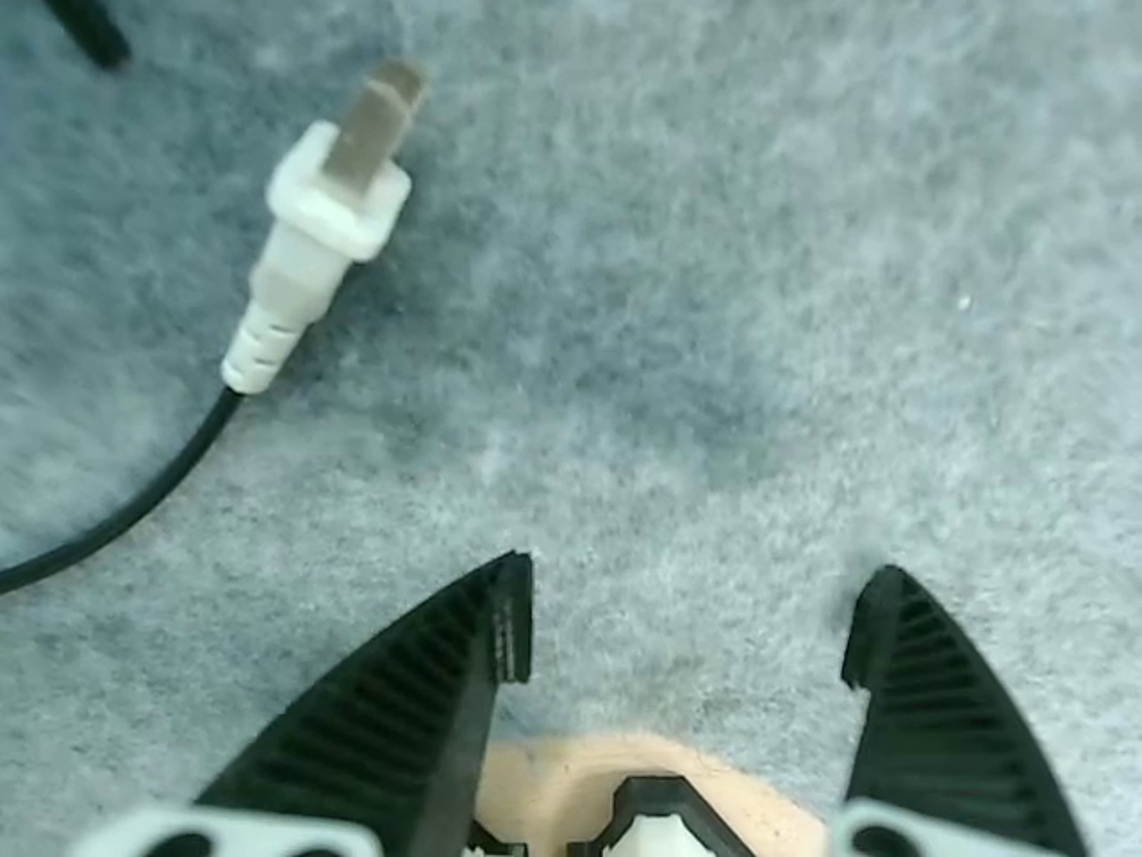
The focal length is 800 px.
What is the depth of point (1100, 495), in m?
0.134
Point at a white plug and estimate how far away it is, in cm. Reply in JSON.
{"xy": [339, 191], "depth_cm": 9.6}
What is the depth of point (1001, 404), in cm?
12.7
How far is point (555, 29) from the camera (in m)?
0.103
